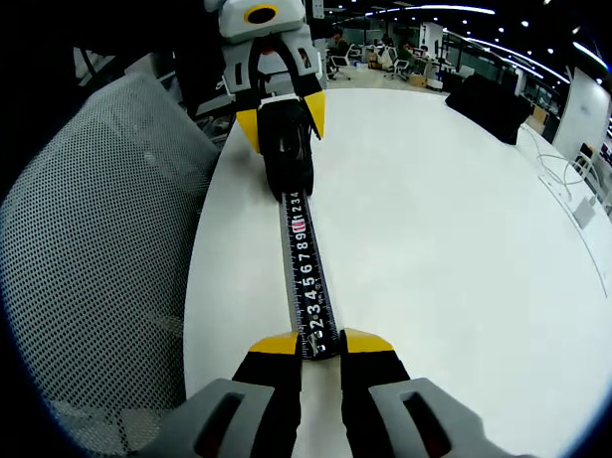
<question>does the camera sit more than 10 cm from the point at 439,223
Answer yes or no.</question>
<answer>Yes.</answer>
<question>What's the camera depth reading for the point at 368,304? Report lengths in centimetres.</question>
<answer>13.6</answer>
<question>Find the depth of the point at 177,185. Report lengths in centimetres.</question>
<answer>22.2</answer>
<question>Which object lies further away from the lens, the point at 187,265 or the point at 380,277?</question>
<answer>point at 187,265</answer>
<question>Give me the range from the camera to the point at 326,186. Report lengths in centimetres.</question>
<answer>21.8</answer>
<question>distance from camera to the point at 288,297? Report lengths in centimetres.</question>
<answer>14.5</answer>
